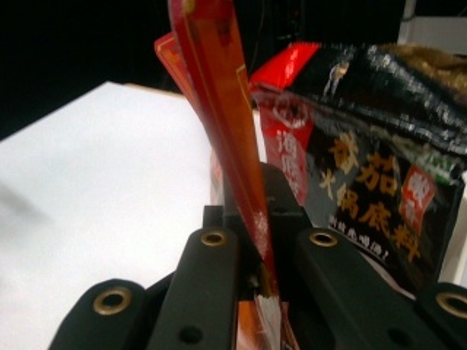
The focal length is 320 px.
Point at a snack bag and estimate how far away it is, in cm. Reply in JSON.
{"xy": [387, 188], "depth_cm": 17.9}
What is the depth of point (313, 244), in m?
0.070
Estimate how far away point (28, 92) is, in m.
1.195
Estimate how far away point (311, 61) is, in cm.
17.7
